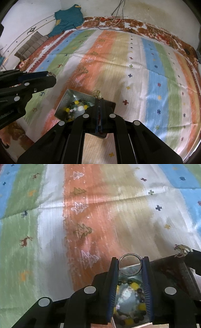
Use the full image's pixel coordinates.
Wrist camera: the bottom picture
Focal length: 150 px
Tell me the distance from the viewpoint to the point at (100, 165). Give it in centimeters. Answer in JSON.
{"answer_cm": 43.0}
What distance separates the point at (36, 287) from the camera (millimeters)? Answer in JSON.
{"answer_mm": 267}
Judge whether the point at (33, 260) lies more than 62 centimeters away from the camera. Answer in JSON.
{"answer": false}
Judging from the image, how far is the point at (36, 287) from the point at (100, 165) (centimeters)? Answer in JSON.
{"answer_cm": 39.0}
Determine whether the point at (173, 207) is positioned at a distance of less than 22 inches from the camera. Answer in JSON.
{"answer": true}
